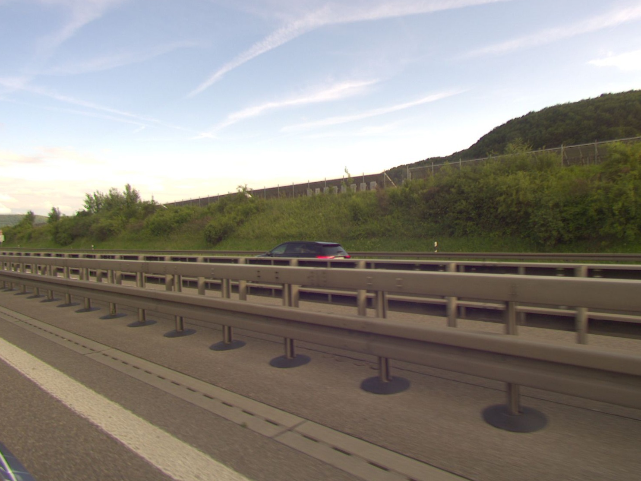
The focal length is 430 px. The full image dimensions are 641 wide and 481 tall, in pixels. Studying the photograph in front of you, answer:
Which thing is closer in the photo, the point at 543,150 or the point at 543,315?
the point at 543,315

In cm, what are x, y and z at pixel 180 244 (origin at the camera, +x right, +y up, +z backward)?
(-1726, -49, -5399)

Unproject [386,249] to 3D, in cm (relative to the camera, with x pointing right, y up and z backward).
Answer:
(484, -67, -3147)

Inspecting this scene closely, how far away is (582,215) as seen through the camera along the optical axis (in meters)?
22.7

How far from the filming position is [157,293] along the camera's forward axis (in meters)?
12.7

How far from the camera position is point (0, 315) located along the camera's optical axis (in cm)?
989

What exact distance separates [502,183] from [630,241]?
723 centimetres

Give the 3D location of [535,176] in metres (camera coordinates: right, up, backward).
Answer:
(13.47, 3.92, -26.47)

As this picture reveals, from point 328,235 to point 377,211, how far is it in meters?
5.14

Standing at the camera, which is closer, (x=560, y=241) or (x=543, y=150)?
(x=560, y=241)

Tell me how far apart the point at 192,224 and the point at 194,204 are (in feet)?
35.0

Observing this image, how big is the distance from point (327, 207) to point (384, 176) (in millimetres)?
6240

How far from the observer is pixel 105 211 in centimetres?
8188

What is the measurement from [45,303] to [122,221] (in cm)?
6411

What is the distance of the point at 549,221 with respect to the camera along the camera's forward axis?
2298 cm

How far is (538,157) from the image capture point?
31978 mm

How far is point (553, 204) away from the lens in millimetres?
23024

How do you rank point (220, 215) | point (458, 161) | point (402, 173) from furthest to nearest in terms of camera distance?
point (220, 215) > point (402, 173) > point (458, 161)

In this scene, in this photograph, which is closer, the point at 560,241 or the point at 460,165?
the point at 560,241

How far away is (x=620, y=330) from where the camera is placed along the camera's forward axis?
3.89m

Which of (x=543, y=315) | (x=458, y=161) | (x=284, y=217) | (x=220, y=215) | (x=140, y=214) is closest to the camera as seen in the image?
(x=543, y=315)

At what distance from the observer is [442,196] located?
29.8 metres

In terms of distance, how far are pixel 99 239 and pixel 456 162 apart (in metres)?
61.2
